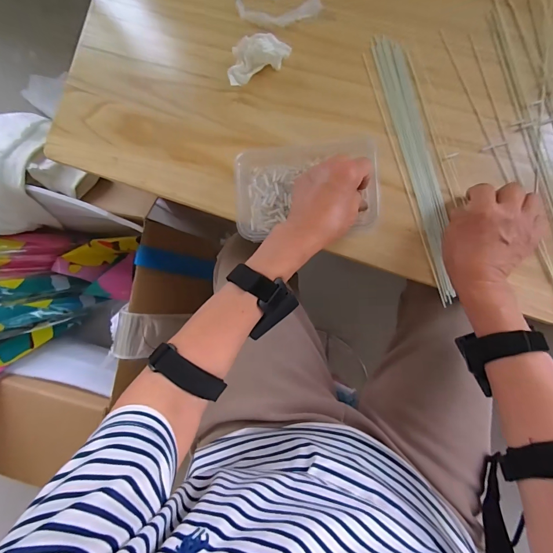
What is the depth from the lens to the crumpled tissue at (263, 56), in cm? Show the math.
Opposite edges: (227, 76), (291, 48)
True span across the line of sight ≈ 9.5 cm
Span in pixels = sqrt((291 - 227)^2 + (76 - 48)^2) = 70 px
Focal length ≈ 330 px
Depth = focal length * true span / span in pixels = 330 * 9.5 / 70 = 44.8 cm
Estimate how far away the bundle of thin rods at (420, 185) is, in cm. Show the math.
Opposite edges: (381, 37), (454, 298)
True span across the line of sight ≈ 36.2 cm
Span in pixels = sqrt((454 - 381)^2 + (298 - 37)^2) = 271 px
Depth = focal length * true span / span in pixels = 330 * 36.2 / 271 = 44.1 cm
